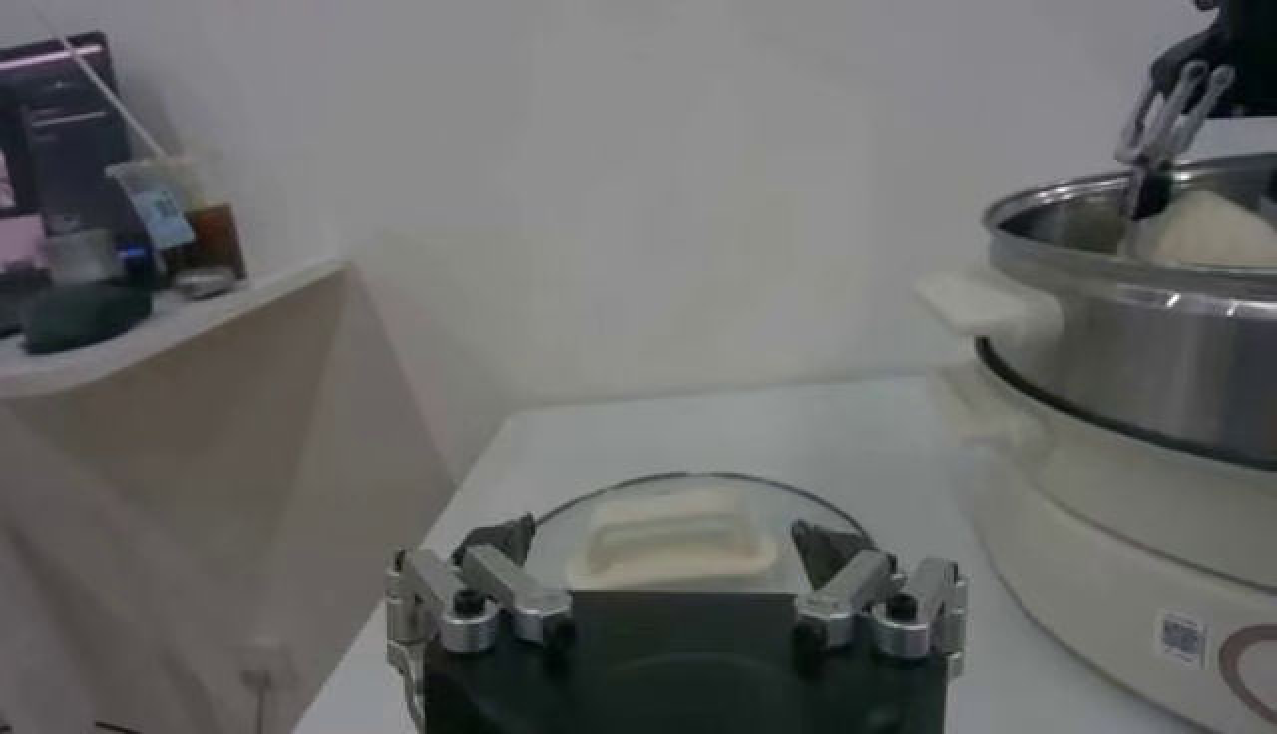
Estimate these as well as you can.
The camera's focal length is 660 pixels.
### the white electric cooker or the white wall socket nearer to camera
The white electric cooker.

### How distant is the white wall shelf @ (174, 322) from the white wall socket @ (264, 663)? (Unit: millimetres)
Approx. 694 mm.

